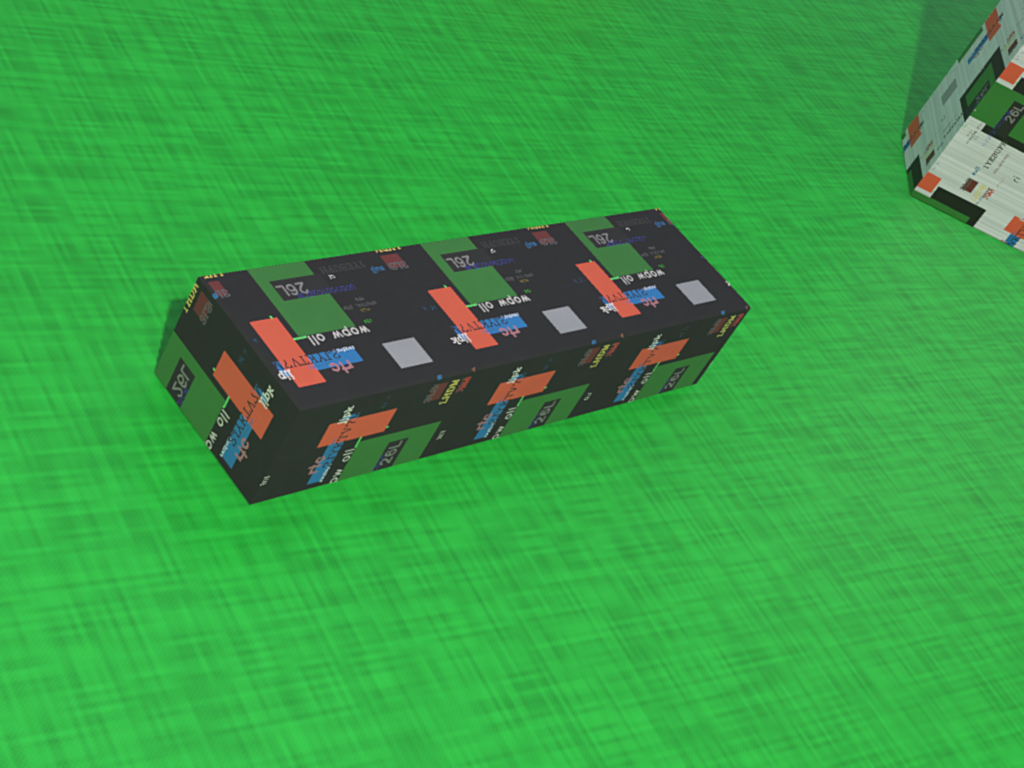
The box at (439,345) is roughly 6 cm across.
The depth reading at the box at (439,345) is 47 cm.
